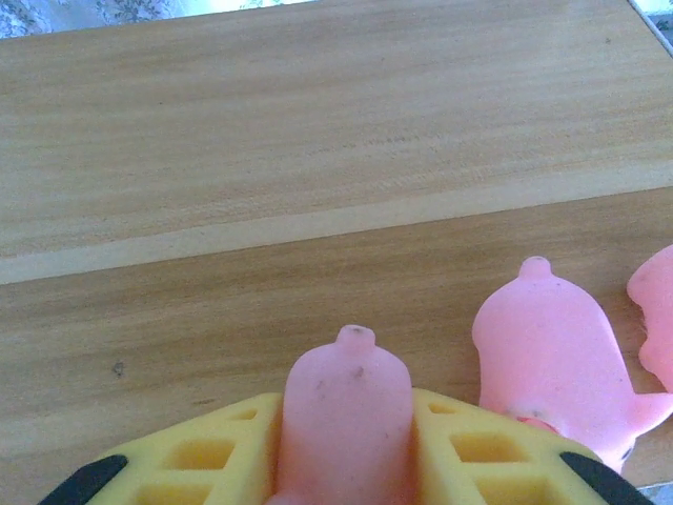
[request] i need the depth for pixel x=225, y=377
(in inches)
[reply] 4.3 in
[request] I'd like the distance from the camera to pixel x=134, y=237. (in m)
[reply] 0.128 m
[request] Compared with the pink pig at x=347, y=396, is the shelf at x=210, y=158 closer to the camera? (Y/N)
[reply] N
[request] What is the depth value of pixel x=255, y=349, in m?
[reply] 0.112 m
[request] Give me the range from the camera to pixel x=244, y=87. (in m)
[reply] 0.157 m
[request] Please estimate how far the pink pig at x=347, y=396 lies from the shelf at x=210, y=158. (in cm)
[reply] 10.1 cm
